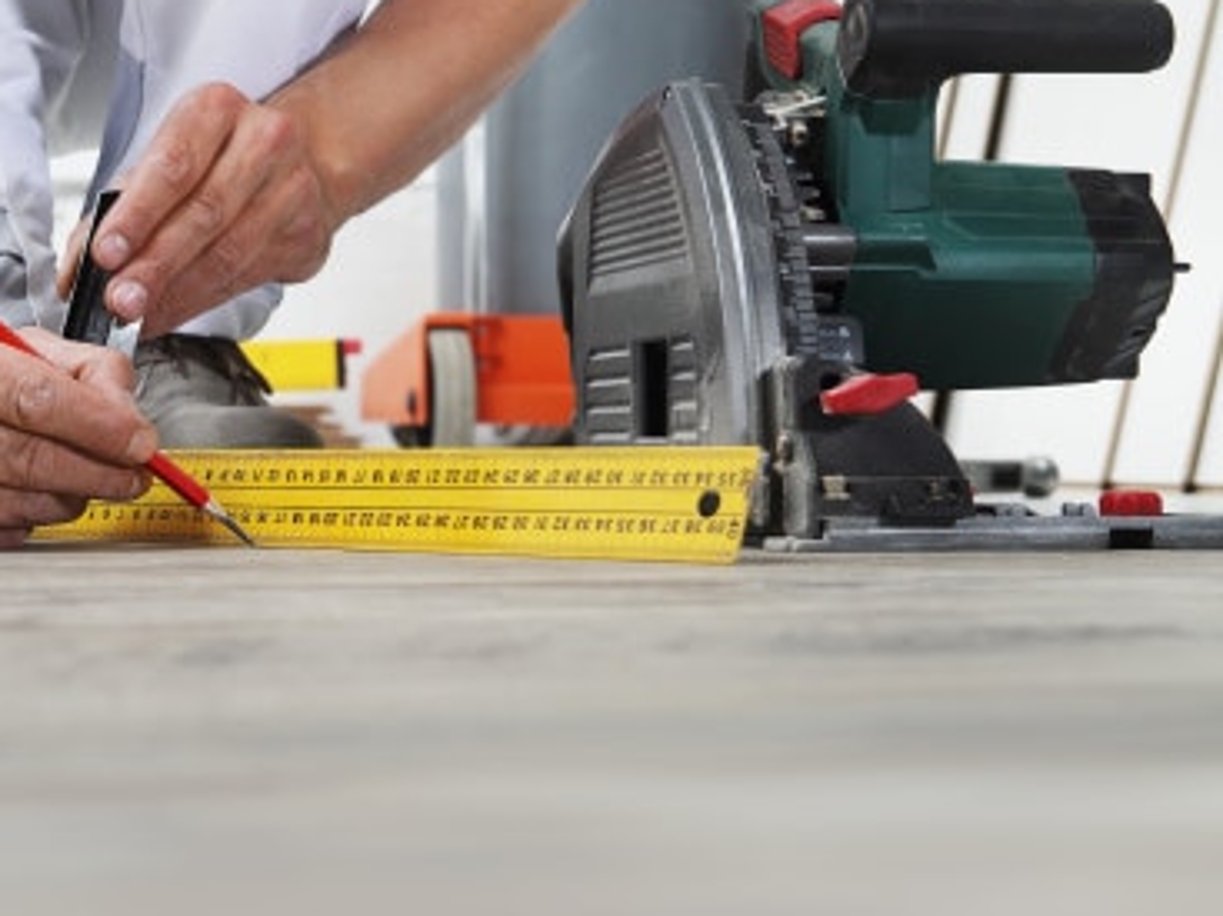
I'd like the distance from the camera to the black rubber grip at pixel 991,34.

Around 49.3in.

